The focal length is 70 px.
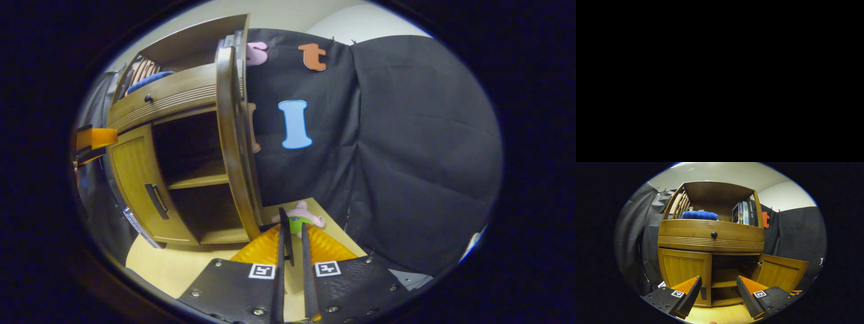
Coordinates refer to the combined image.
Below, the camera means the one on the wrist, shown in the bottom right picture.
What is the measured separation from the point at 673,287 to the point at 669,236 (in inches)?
10.68

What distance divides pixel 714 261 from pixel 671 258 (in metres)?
0.423

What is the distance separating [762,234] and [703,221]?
0.990 ft

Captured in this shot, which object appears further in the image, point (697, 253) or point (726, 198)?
point (726, 198)

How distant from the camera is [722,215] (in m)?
0.654

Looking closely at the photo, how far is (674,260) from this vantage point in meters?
0.275

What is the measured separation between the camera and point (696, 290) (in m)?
0.097

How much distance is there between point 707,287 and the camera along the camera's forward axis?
31.2 centimetres

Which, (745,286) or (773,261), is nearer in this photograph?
(745,286)

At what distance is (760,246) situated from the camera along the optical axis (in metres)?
0.328

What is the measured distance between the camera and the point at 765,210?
2.566 ft

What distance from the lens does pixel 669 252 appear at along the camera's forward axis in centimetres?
26.7

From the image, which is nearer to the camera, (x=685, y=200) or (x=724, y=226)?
(x=724, y=226)

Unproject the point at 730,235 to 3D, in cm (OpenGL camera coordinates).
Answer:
(4.5, 4.4, -30.7)

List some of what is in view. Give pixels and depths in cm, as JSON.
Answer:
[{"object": "shoe cabinet", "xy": [711, 245], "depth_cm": 29.5}]

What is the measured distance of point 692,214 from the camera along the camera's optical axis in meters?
0.307

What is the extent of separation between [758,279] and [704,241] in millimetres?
363

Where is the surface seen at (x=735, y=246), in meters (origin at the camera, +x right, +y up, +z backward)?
(0.067, -0.012, -0.308)
